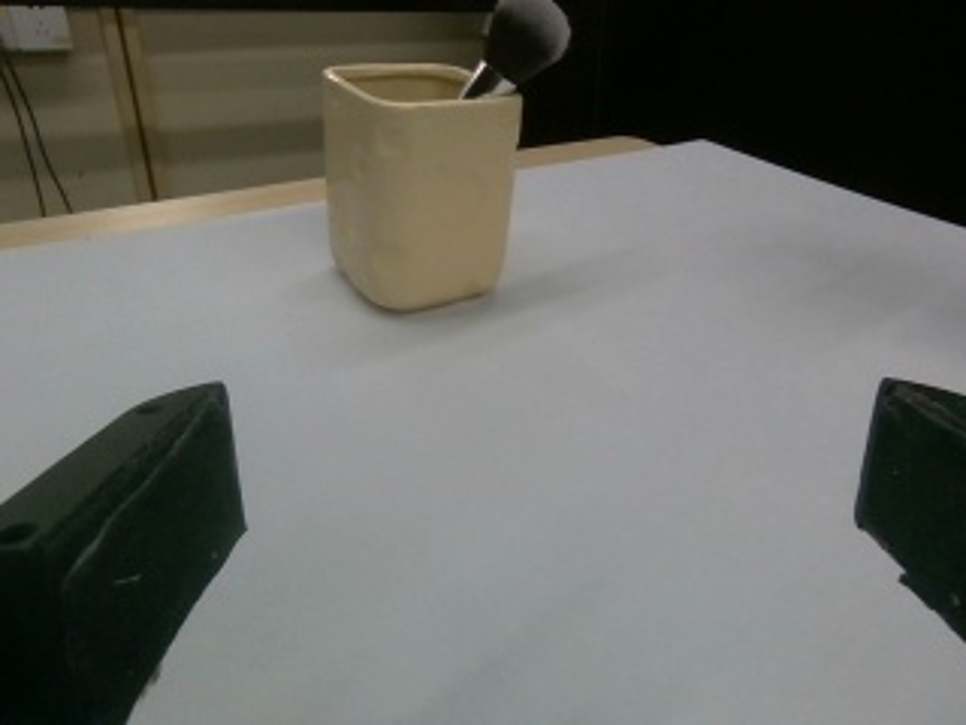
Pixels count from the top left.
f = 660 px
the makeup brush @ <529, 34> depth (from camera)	11.7 inches
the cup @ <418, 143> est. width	3.8 inches
